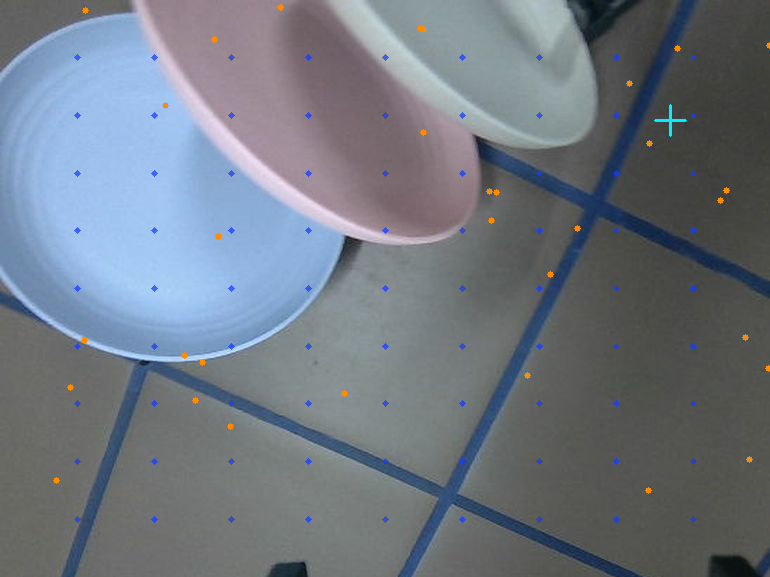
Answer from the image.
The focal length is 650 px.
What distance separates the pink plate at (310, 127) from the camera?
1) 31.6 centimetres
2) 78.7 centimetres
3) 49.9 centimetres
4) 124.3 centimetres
1
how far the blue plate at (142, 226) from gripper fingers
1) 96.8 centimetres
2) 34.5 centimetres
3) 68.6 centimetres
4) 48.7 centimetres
2
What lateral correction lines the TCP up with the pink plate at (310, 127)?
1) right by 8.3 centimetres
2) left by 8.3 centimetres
2
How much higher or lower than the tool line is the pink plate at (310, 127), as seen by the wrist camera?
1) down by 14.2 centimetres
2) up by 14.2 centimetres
2
